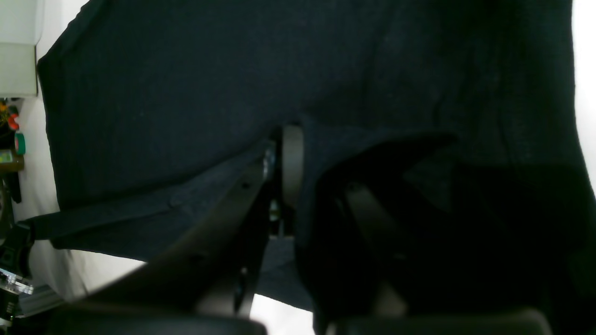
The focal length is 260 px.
The point at (12, 166) — depth (centimeters)? Use a full sentence.
As far as I can tell, the point at (12, 166) is 64.5 cm from the camera.
How far away does the point at (16, 52) sit from the point where this was shot (centimeters)? Use a full sentence.
Along the camera's viewing axis, the point at (16, 52) is 48.2 cm out.
In this photo, does the point at (8, 151) lie less than 100 cm from the point the shot was taken from?
Yes
At what distance from the camera does the point at (72, 13) appear (centimeters)? Use a full sentence.
From the lens, the point at (72, 13) is about 41.3 cm away.
the point at (24, 35) further than 40 cm from cam
Yes
farther from camera: the point at (24, 81) or the point at (28, 118)? Use a full sentence.
From the camera's viewpoint, the farther of the point at (24, 81) and the point at (28, 118) is the point at (28, 118).
